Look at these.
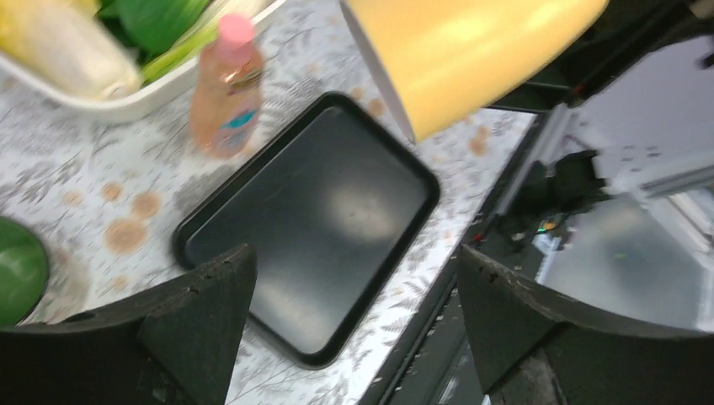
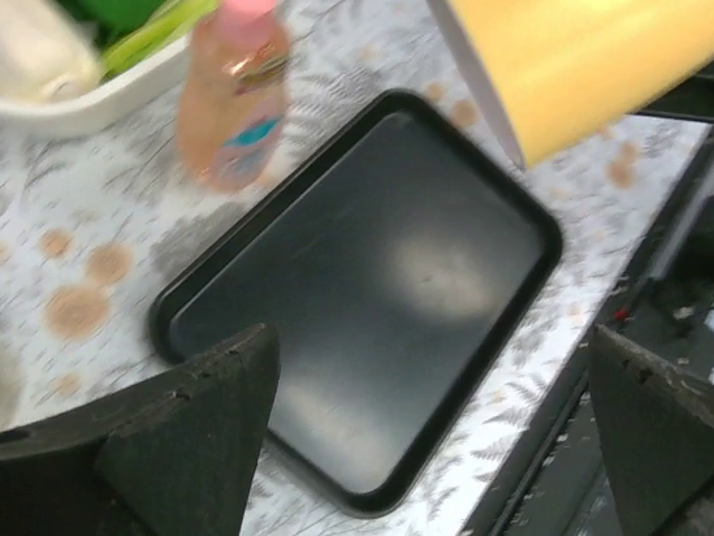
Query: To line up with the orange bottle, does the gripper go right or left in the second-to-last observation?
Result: left
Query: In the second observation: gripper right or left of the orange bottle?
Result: right
